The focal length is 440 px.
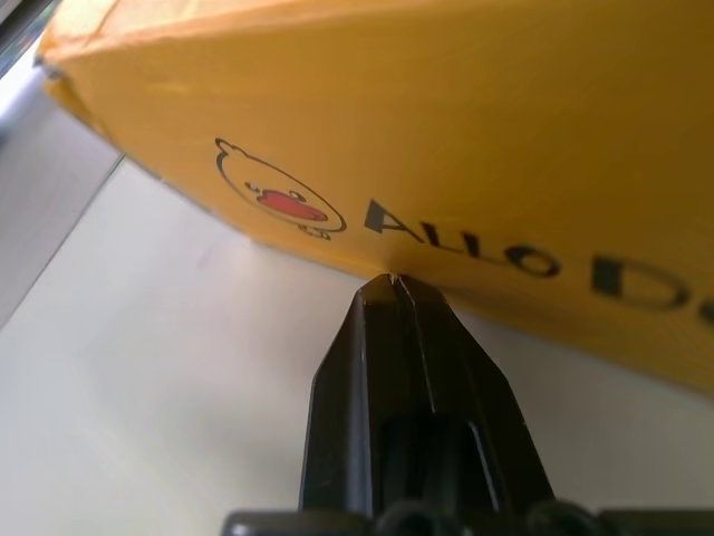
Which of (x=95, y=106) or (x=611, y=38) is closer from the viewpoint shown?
(x=611, y=38)

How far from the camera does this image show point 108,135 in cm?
9.0

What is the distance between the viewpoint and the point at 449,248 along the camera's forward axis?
0.071m

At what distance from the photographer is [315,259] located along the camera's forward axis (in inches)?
4.42

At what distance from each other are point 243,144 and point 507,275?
4.7 cm

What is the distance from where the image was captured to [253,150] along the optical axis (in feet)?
0.236

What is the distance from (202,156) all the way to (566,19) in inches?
2.49

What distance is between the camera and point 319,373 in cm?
7.0

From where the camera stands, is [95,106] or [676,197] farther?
[95,106]

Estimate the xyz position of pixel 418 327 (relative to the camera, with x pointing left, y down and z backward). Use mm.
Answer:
(-10, 9, -69)

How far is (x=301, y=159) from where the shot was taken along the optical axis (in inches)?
2.67

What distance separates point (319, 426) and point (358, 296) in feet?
0.082

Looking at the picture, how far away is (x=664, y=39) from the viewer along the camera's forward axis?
3.9cm

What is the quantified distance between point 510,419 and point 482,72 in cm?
4.5

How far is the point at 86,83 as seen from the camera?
7.5 centimetres

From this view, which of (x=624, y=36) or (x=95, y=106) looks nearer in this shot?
(x=624, y=36)

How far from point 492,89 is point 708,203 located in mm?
29

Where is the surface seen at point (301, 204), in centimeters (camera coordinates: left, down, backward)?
(1.0, -1.2, -8.2)

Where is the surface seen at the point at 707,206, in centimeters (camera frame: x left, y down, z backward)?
(-4.2, -0.7, -5.2)

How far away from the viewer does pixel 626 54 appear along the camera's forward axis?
1.64 inches
